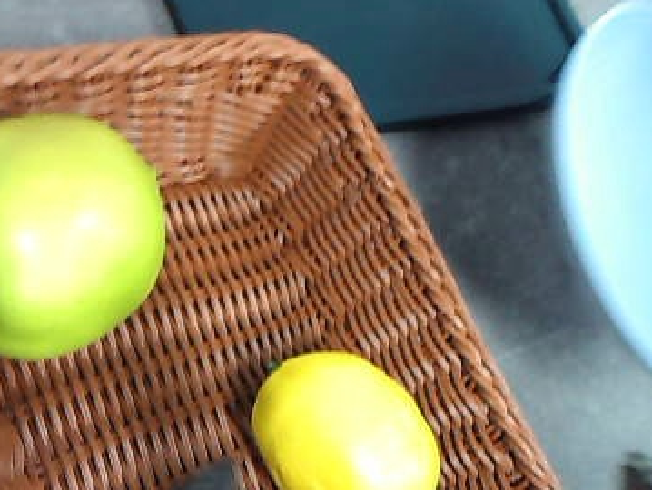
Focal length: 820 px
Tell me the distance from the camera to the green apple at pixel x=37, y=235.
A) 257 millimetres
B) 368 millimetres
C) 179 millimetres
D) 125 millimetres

A)

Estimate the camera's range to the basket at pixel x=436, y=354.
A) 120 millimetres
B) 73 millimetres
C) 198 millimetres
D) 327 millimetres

D)

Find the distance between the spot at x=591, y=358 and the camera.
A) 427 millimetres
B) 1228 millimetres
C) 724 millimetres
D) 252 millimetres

A)

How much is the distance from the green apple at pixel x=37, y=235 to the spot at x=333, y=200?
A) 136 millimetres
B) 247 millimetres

A)

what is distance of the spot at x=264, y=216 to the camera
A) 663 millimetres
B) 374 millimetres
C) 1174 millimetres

B)

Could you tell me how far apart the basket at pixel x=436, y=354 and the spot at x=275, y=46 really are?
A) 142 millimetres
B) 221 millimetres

A)

